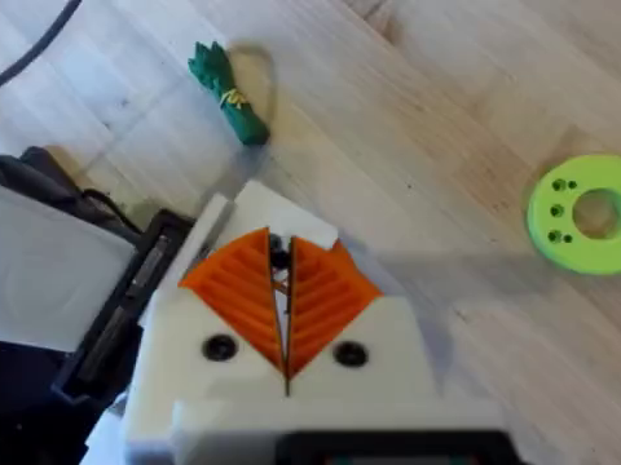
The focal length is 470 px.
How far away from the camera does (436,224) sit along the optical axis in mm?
389

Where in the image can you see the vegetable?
(233, 96)

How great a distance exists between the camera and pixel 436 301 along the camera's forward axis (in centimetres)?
38.7

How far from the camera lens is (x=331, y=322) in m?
0.153

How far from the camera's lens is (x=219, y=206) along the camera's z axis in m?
0.215

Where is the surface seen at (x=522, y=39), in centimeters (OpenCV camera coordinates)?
(16.7, -15.4, 38.8)

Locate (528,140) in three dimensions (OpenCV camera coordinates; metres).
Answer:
(0.170, -0.073, 0.384)

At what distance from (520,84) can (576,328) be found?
194mm

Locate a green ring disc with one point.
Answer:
(597, 213)

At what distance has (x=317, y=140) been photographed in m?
0.403

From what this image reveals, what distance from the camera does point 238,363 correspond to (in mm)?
130

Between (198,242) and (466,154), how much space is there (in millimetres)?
258

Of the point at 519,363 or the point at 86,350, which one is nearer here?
the point at 86,350

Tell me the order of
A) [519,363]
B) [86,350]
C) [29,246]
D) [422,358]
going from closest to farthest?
[422,358] < [29,246] < [86,350] < [519,363]

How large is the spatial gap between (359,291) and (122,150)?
1.088ft

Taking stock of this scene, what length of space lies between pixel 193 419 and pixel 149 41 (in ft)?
1.335

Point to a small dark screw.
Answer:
(277, 256)

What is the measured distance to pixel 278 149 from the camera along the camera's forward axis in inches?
15.98

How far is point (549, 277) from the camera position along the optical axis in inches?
14.89

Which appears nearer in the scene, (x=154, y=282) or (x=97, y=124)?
(x=154, y=282)
